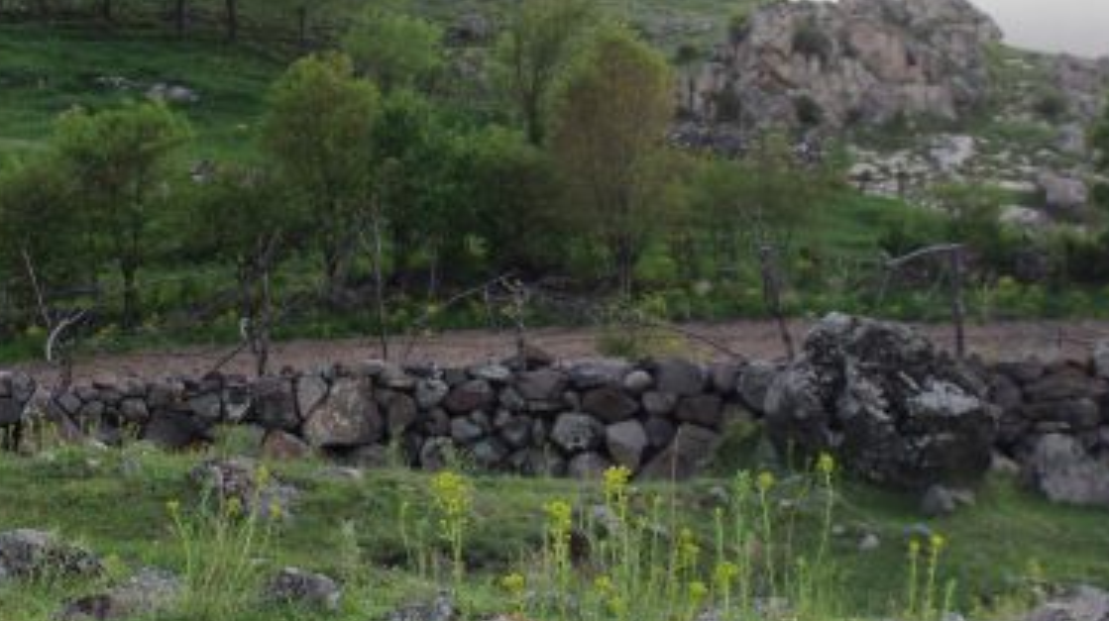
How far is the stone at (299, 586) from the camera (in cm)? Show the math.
Endpoints: (266, 583), (341, 595)
True size: about 37.5 cm
Apparent size = sqrt((341 - 266)^2 + (595 - 583)^2) = 76 px
Focal length: about 1360 px
Depth = focal length * true size / apparent size = 1360 * 37.5 / 76 = 671.1 cm
